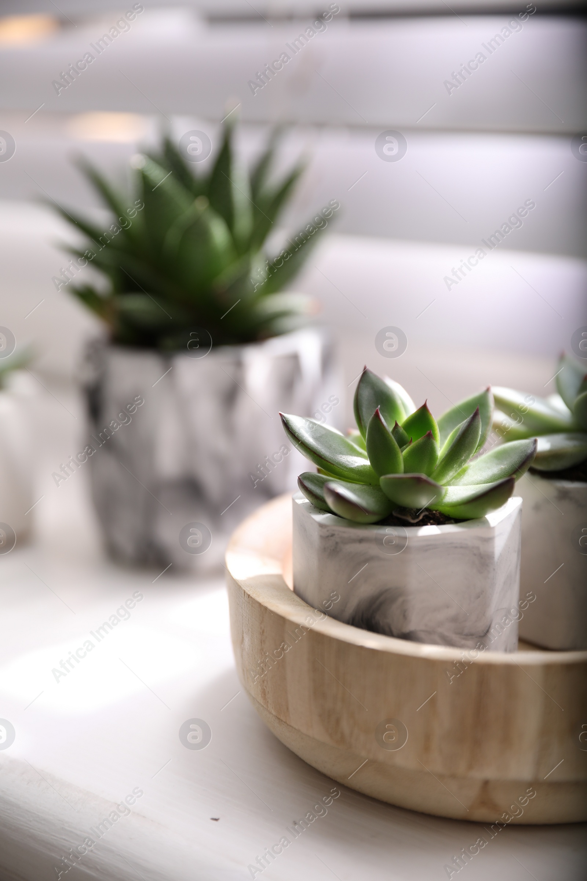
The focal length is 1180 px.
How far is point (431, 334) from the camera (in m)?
0.583
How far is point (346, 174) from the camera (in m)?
0.604
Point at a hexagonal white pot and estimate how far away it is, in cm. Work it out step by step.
Location: (415, 576)
Edges: (293, 557), (518, 592)
Apparent size = √((518 − 293)² + (592 − 557)²) = 228 px
Actual size ≈ 7.0 cm
Distance from the camera = focal length × actual size / apparent size = 1180 × 7.0 / 228 = 36.2 cm
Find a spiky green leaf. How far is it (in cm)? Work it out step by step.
Location: (328, 449)
Edges: (279, 414), (378, 482)
Apparent size = √((378 − 279)² + (482 − 414)²) = 120 px
Actual size ≈ 3.8 cm
Distance from the camera = focal length × actual size / apparent size = 1180 × 3.8 / 120 = 37.4 cm
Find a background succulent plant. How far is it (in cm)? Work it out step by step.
Location: (193, 252)
Edges: (69, 252), (315, 239)
Apparent size = √((315 − 69)² + (252 − 239)²) = 246 px
Actual size ≈ 10.3 cm
Distance from the camera = focal length × actual size / apparent size = 1180 × 10.3 / 246 = 49.4 cm
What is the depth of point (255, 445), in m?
0.492
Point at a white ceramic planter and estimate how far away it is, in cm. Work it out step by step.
Location: (197, 439)
Edges: (100, 520), (325, 335)
Apparent size = √((325 − 100)² + (520 − 335)²) = 291 px
Actual size ≈ 12.1 cm
Distance from the camera = focal length × actual size / apparent size = 1180 × 12.1 / 291 = 49.1 cm
